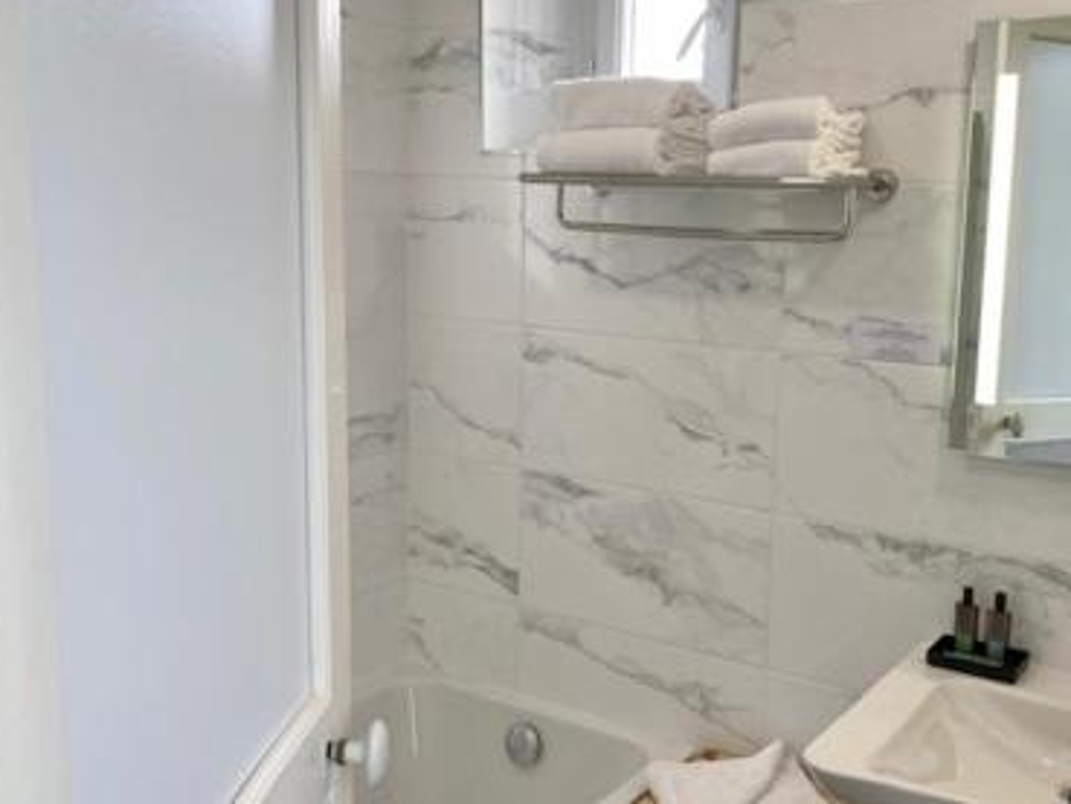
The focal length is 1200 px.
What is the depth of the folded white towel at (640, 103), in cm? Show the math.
Edges: (549, 105), (709, 101)
True size ≈ 28.6 cm
Apparent size = √((709 − 549)² + (105 − 101)²) = 160 px
Depth = focal length × true size / apparent size = 1200 × 28.6 / 160 = 214.5 cm
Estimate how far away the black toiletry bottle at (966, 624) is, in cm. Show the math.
Edges: (968, 585), (965, 653)
True size ≈ 11.5 cm
Apparent size = √((968 − 965)² + (653 − 585)²) = 68 px
Depth = focal length × true size / apparent size = 1200 × 11.5 / 68 = 202.9 cm
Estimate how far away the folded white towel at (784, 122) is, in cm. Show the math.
Edges: (707, 125), (863, 121)
True size ≈ 25.8 cm
Apparent size = √((863 − 707)² + (125 − 121)²) = 156 px
Depth = focal length × true size / apparent size = 1200 × 25.8 / 156 = 198.5 cm
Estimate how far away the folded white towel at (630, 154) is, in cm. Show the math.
Edges: (534, 151), (705, 151)
True size ≈ 30.5 cm
Apparent size = 705 − 534 = 171 px
Depth = focal length × true size / apparent size = 1200 × 30.5 / 171 = 214.0 cm
